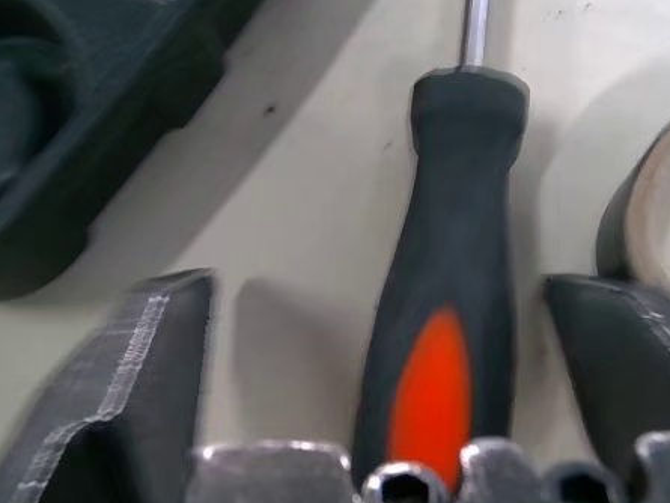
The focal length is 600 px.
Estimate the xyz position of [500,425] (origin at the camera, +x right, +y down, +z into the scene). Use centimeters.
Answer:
(2.5, 2.6, 8.8)

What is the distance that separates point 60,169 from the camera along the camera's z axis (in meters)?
0.095

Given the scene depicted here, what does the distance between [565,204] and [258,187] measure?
5.8cm

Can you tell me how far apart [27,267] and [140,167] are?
2.9 centimetres

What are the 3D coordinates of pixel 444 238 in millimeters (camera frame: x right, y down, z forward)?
(17, -2, 94)

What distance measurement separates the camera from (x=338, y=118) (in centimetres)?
11.8

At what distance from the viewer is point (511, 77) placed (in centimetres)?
11.4

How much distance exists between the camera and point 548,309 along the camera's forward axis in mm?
103

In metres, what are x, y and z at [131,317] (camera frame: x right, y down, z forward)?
(-0.025, 0.008, 0.074)

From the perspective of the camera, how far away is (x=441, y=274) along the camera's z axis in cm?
9.2

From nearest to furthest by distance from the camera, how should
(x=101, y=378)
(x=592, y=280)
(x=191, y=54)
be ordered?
(x=101, y=378) → (x=592, y=280) → (x=191, y=54)

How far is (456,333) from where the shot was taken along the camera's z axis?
8.9 cm

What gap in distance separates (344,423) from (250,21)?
0.272 ft

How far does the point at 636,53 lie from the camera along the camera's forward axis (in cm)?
11.4

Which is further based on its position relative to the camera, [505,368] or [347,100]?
[347,100]

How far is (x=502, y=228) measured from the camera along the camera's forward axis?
3.80 inches

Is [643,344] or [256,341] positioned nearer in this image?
[643,344]

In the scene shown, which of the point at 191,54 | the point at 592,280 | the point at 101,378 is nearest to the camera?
the point at 101,378

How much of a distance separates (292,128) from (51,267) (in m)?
0.053

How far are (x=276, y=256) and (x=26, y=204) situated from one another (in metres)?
0.043

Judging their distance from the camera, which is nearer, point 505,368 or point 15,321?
point 505,368

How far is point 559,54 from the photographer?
116 mm
